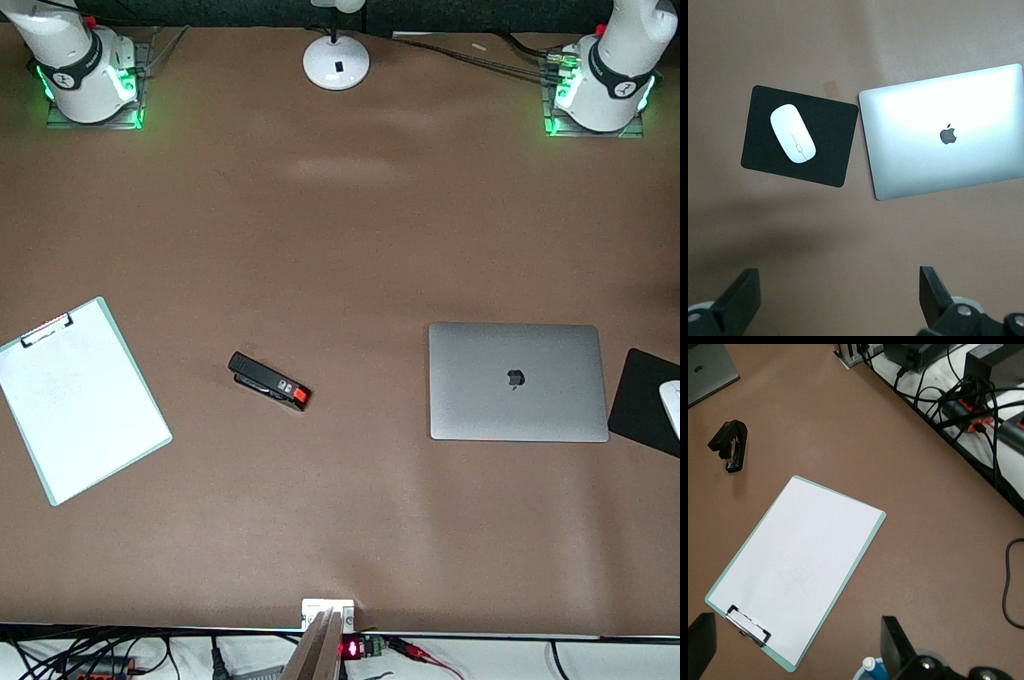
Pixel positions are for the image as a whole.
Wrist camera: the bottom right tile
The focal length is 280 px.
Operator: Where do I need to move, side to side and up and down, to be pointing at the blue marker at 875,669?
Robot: 0.073 m right, 0.119 m down
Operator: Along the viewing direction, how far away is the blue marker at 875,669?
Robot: 0.304 m
